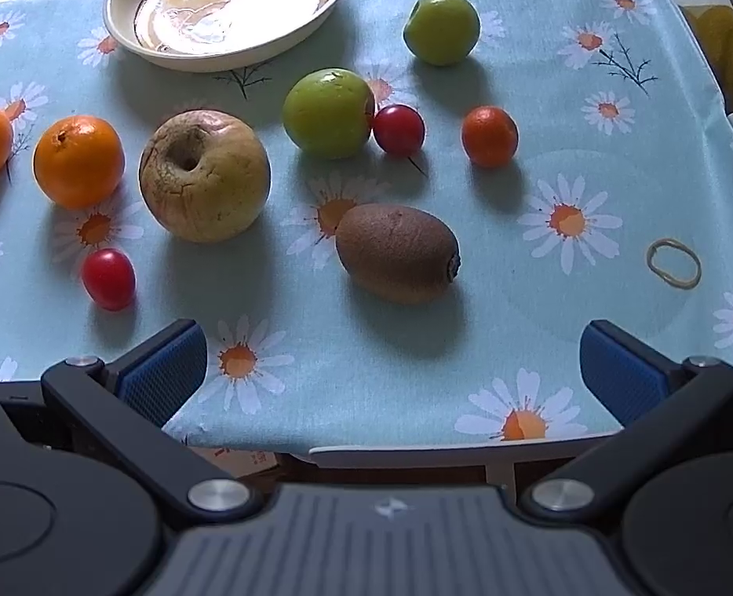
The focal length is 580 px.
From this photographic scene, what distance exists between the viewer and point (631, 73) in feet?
1.24

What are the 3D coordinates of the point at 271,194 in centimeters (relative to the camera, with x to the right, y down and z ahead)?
(-5.7, -6.1, 34.3)

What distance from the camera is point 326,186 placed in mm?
345

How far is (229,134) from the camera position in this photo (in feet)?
0.94

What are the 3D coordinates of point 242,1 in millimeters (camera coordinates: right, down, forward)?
(-101, -230, 412)

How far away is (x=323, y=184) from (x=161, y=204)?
101 millimetres

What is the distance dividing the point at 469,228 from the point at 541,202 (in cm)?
4.8

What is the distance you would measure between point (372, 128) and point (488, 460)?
197 millimetres

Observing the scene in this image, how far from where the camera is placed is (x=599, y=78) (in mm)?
377

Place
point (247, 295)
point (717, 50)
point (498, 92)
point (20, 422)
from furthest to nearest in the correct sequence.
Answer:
point (717, 50) > point (498, 92) > point (247, 295) > point (20, 422)

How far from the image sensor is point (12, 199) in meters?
0.35

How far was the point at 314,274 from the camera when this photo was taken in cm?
32.0

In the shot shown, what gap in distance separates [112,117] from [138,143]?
0.04 meters

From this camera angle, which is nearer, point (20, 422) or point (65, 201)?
point (20, 422)

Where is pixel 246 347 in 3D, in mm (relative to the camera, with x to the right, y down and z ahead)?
(-63, 27, 303)

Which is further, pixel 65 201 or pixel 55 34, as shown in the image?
pixel 55 34

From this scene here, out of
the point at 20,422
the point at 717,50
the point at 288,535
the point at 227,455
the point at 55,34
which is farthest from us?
the point at 717,50

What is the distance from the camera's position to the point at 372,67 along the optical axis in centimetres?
38.5

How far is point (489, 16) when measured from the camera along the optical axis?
0.41 metres

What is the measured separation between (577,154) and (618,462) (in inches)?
12.57

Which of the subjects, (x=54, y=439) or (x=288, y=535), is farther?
(x=54, y=439)

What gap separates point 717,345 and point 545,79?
21.7 cm

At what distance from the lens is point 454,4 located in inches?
13.64
